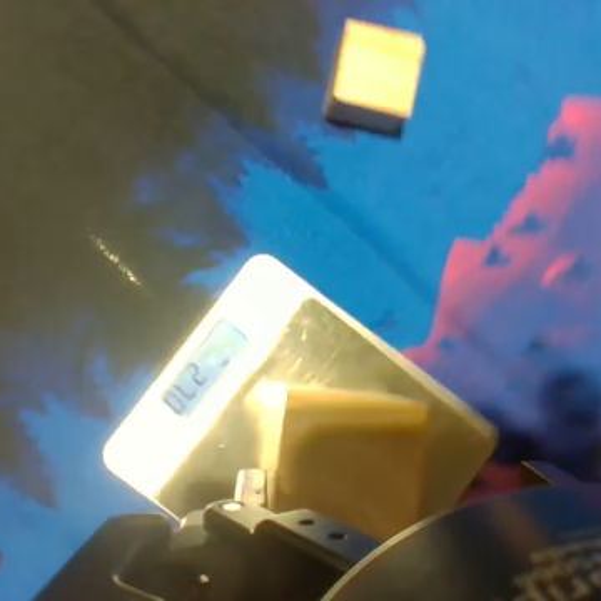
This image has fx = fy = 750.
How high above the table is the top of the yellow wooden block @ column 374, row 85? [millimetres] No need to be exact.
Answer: 31mm.
